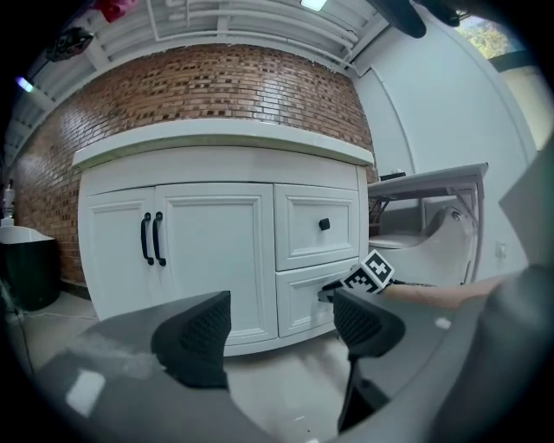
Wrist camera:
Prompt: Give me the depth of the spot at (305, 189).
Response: I'd say 13.4 inches.

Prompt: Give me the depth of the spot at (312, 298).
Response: I'd say 13.9 inches.

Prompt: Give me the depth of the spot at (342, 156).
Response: I'd say 13.8 inches.

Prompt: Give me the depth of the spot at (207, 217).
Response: I'd say 11.1 inches.

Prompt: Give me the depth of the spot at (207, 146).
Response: I'd say 10.8 inches.

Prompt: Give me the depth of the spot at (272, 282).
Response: I'd say 12.6 inches.

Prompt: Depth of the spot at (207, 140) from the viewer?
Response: Somewhere near 10.1 inches.

